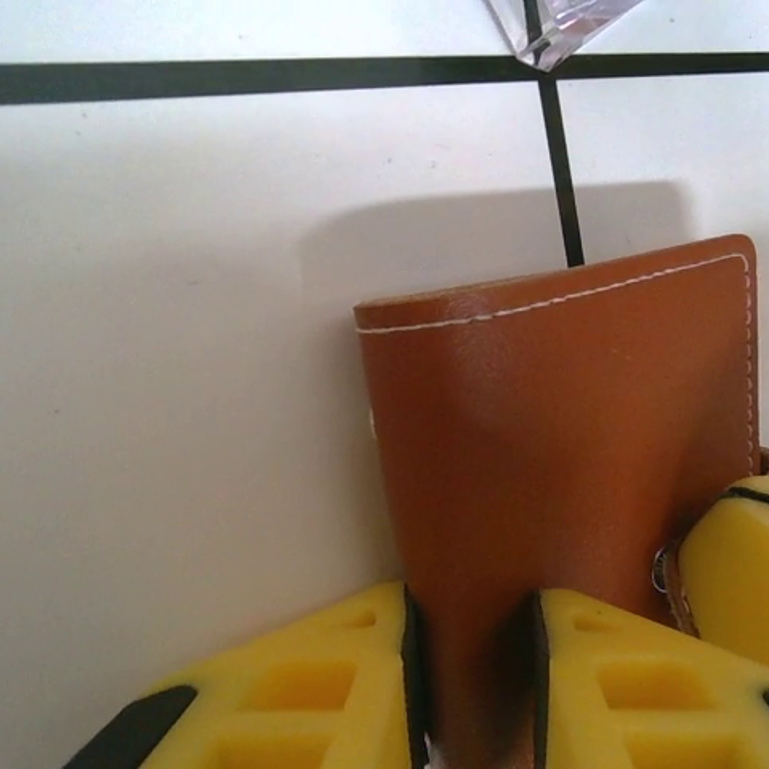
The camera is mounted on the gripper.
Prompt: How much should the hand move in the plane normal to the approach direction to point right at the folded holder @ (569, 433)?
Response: 1.2 centimeters right, then 2.8 centimeters up

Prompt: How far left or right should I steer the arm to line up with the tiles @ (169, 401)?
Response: 3.7 centimeters left

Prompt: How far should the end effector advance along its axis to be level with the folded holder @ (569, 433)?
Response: ~0.7 centimeters

